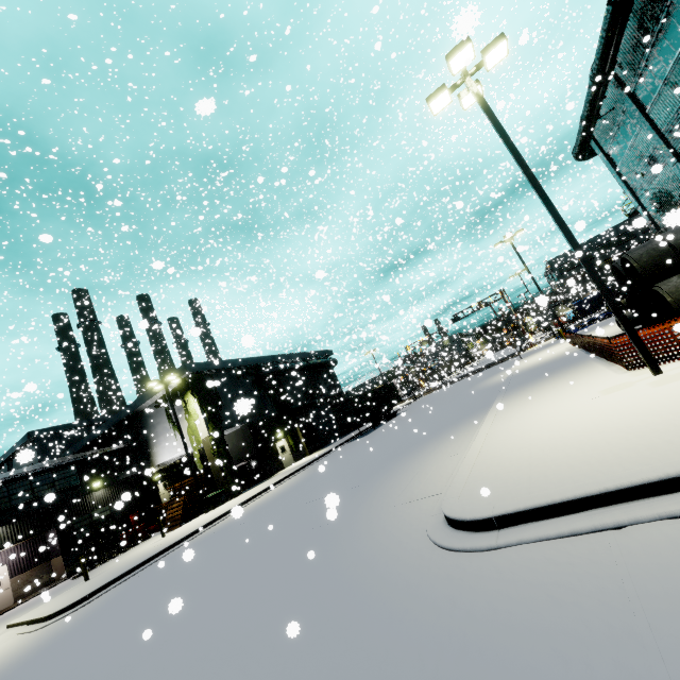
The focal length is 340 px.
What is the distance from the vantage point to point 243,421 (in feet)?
94.8

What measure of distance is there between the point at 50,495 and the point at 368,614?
577 cm

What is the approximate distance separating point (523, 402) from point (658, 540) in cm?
938

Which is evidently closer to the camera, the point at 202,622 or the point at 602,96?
the point at 202,622

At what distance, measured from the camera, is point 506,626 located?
3285mm

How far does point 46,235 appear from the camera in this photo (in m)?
3.09

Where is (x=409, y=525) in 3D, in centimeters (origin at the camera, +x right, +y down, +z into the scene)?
(137, 365, 670)

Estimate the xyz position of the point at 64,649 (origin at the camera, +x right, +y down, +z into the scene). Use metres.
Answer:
(-7.08, 7.96, 8.73)

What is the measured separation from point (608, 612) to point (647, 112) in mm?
27955

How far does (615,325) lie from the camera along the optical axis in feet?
86.4

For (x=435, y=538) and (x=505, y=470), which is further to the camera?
(x=505, y=470)

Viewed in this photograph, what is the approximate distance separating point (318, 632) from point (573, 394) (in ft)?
30.6

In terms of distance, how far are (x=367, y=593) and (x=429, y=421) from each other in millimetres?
16603

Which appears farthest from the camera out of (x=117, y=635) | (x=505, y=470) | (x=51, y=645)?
(x=51, y=645)

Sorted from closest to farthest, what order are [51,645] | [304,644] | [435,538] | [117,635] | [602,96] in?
[304,644], [435,538], [117,635], [51,645], [602,96]

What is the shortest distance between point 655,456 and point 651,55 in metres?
23.8

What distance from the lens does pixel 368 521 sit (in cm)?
803

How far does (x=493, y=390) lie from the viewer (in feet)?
71.1

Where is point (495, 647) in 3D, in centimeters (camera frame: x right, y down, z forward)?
(142, 281, 311)

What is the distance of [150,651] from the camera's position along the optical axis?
6.32 metres

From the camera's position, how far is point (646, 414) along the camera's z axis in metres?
6.11

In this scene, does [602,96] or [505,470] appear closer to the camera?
[505,470]

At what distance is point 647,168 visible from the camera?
75.7 ft
